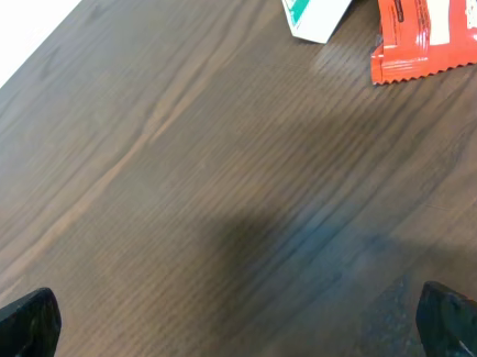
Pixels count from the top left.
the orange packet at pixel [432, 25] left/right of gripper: Right
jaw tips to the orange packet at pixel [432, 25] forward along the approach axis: 4.3 in
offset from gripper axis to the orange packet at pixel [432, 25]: 3.6 in to the right and 2.8 in up
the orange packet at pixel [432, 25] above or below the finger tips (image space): Above
